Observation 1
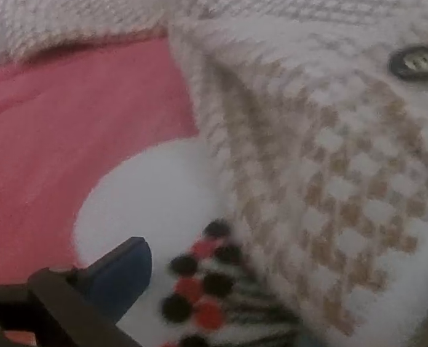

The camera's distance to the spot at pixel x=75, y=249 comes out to 0.194 m.
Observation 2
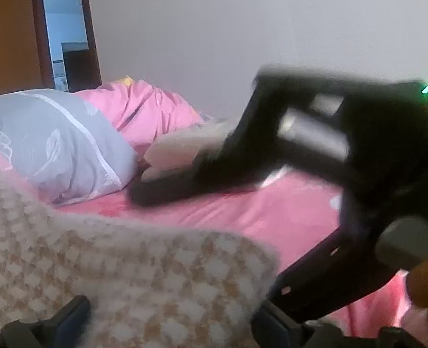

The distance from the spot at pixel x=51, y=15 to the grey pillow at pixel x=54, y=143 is 2.604 m.
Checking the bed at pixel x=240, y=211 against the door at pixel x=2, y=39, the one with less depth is the bed.
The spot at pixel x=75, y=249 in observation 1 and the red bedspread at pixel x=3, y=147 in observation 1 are 0.131 m apart.
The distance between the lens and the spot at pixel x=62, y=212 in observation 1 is 0.217 m.
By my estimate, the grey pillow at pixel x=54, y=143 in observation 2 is 0.640 m from the camera.
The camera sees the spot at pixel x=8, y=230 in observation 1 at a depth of 0.213 m.
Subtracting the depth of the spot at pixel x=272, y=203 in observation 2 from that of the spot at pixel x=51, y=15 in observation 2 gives 2.073 m.
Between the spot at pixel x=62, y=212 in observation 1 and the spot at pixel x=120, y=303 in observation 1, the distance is 0.100 m.
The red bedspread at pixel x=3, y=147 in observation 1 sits 0.285 m from the camera.
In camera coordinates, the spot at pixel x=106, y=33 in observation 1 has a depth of 0.427 m.
